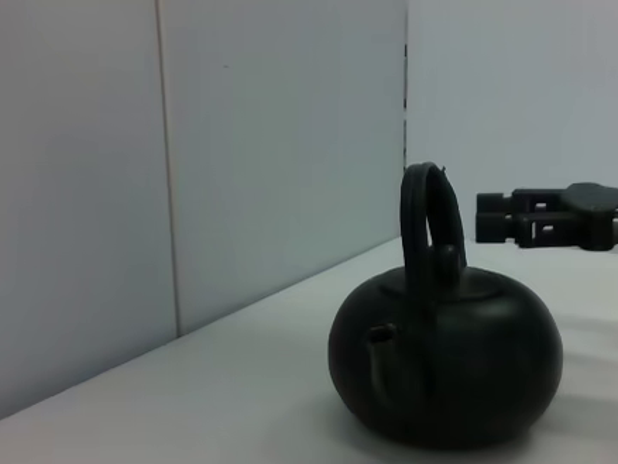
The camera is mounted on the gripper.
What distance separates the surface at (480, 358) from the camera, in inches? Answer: 18.0
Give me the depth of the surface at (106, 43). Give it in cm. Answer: 59.1
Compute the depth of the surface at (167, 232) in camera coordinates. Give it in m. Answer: 0.665
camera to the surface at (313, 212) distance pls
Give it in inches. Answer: 33.4
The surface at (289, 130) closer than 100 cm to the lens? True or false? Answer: True.
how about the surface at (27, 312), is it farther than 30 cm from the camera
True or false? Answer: True.
